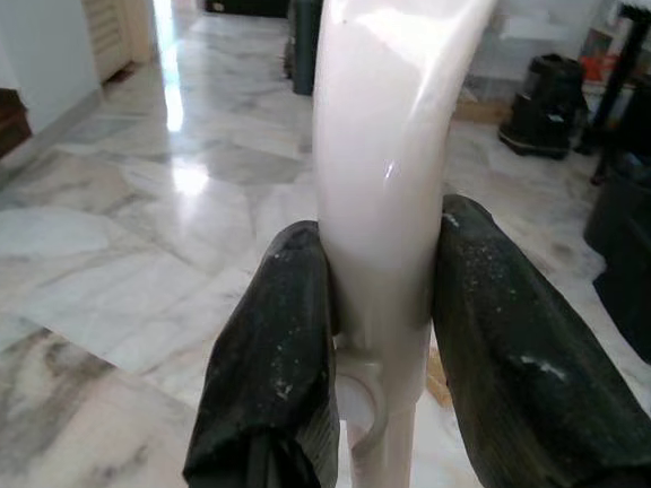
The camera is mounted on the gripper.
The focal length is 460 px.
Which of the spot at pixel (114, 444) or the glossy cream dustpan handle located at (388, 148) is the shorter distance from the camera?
the glossy cream dustpan handle located at (388, 148)
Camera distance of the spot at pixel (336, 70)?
68 millimeters
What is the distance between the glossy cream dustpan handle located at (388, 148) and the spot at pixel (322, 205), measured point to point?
15 millimeters
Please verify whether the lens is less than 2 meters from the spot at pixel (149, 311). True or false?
true
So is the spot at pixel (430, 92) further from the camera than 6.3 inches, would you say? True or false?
false
